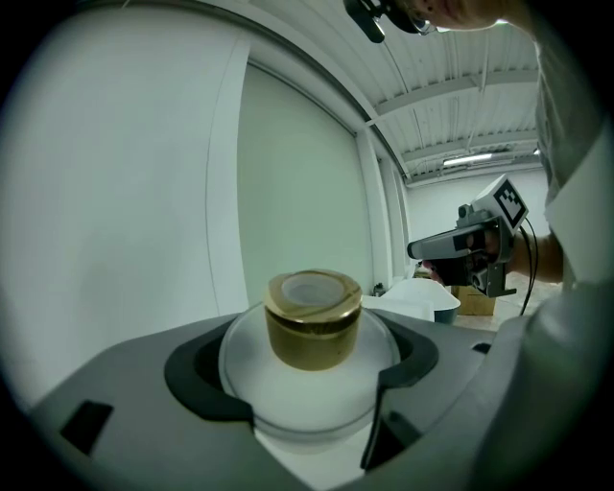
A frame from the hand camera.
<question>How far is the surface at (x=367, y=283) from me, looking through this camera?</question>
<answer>about 148.2 cm</answer>
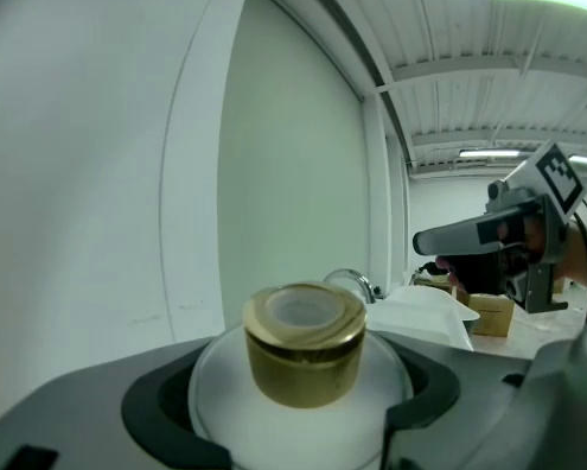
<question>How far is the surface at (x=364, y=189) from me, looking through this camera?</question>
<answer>about 150.4 cm</answer>
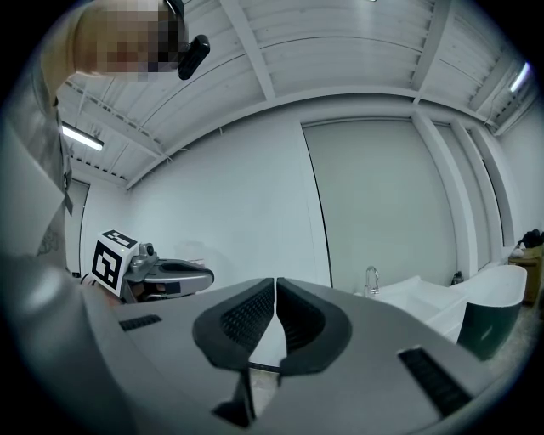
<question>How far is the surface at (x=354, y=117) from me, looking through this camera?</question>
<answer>about 111.4 cm</answer>
